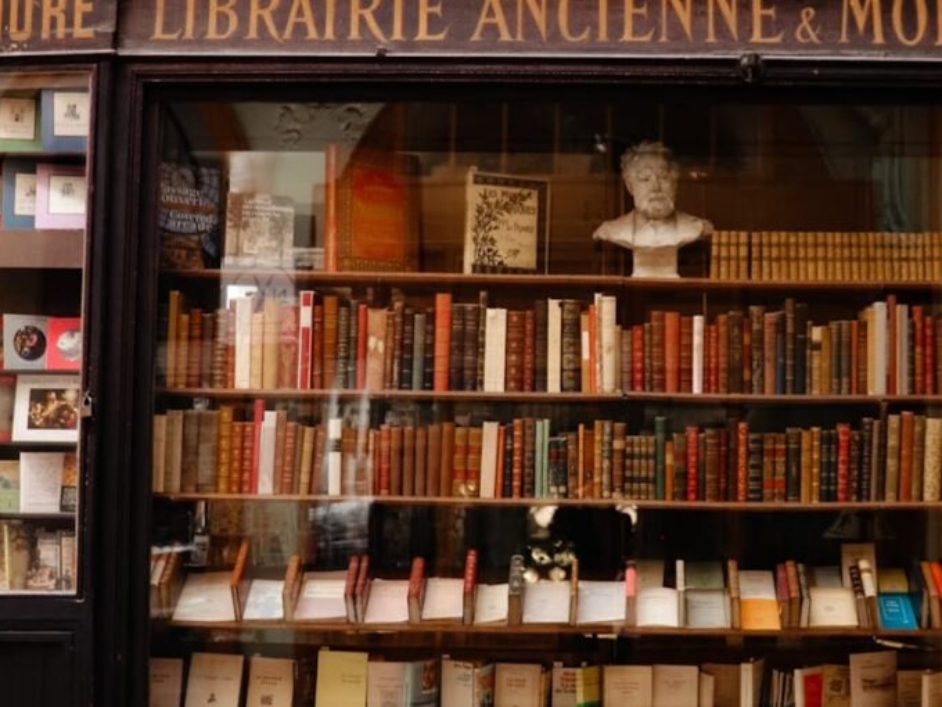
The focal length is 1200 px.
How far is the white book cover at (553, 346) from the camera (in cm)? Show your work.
Edges: (555, 299), (553, 393)
Actual size ≈ 31.2 cm
Size in the image = √((555 − 553)² + (393 − 299)²) = 94 px
Distance from the camera = focal length × actual size ÷ size in the image = 1200 × 31.2 ÷ 94 = 398.3 cm
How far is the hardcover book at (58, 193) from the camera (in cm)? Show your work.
Edges: (61, 165), (61, 230)
Actual size ≈ 20.5 cm
Size in the image = 230 − 165 = 65 px
Distance from the camera = focal length × actual size ÷ size in the image = 1200 × 20.5 ÷ 65 = 378.5 cm
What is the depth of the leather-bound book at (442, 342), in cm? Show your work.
Edges: (444, 292), (442, 392)
Actual size ≈ 33.0 cm
Size in the image = √((444 − 442)² + (392 − 292)²) = 100 px
Distance from the camera = focal length × actual size ÷ size in the image = 1200 × 33.0 ÷ 100 = 396.0 cm
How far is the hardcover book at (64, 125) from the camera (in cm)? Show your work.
Edges: (64, 89), (64, 153)
Actual size ≈ 20.1 cm
Size in the image = 153 − 89 = 64 px
Distance from the camera = focal length × actual size ÷ size in the image = 1200 × 20.1 ÷ 64 = 376.9 cm
